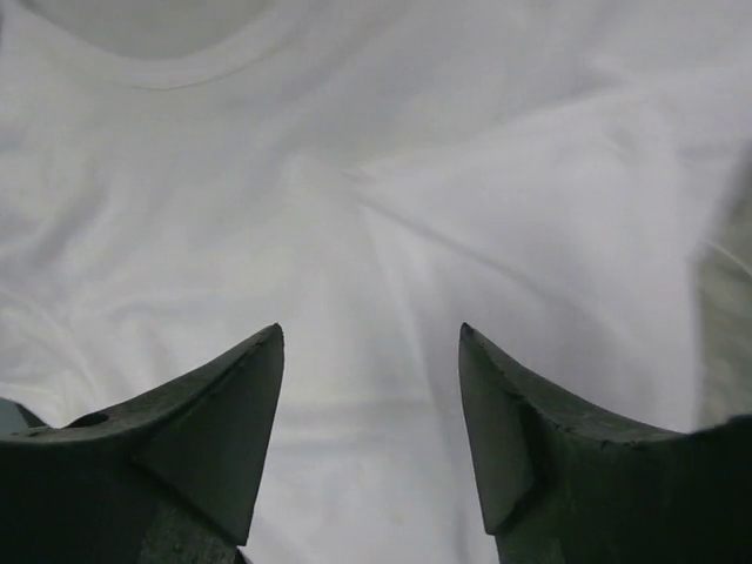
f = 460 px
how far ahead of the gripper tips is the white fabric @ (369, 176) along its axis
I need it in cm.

10.2

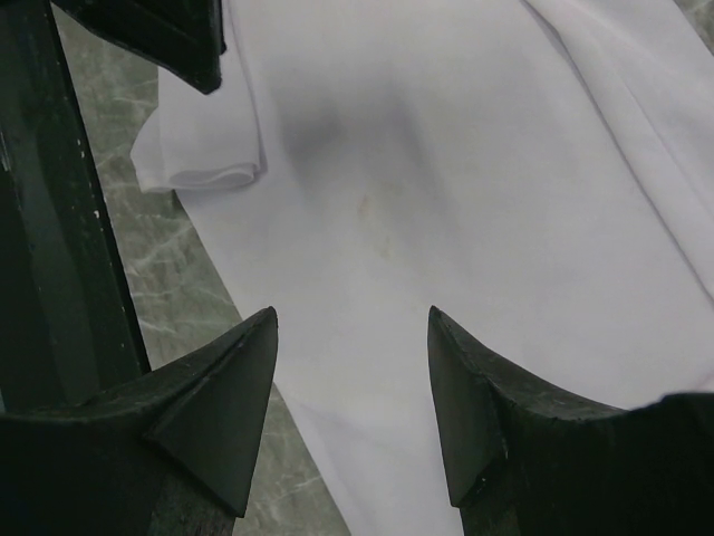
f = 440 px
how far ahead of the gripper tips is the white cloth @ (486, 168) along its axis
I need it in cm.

16.4

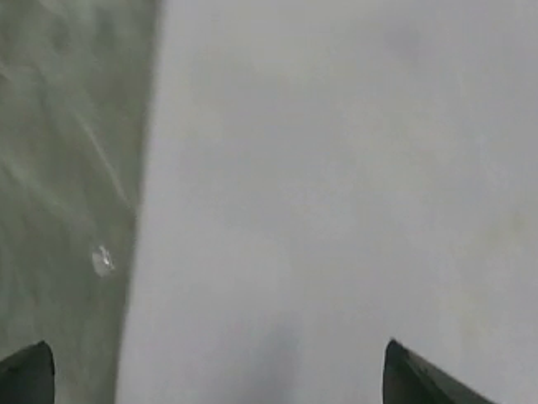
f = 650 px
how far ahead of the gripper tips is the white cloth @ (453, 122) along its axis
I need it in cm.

8.2

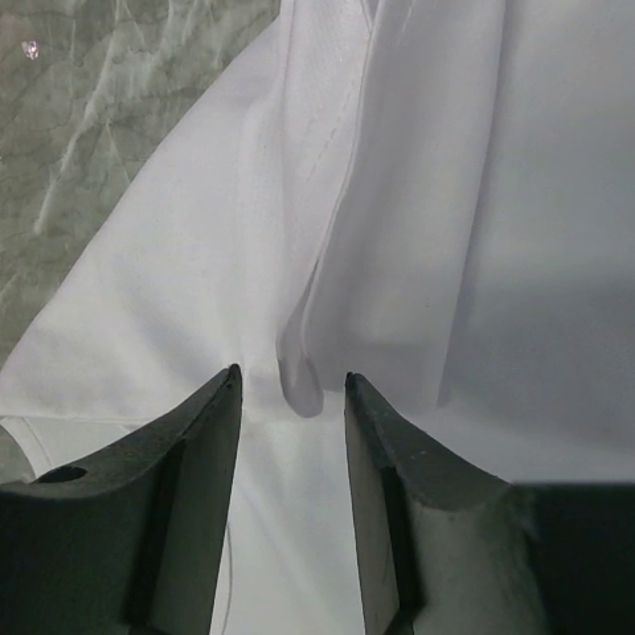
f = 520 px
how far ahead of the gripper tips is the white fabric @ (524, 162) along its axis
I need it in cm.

4.4

